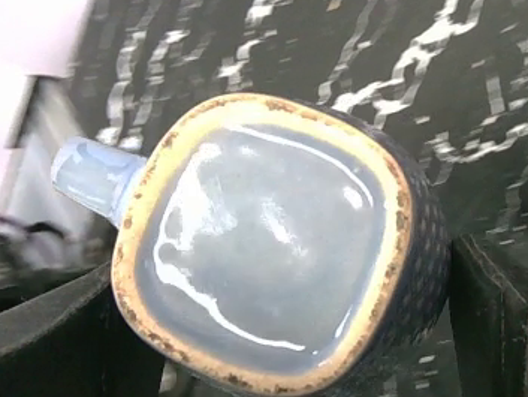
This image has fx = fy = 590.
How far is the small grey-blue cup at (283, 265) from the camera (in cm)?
10.0
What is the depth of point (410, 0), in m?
0.31
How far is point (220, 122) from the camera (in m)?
0.10
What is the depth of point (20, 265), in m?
0.38
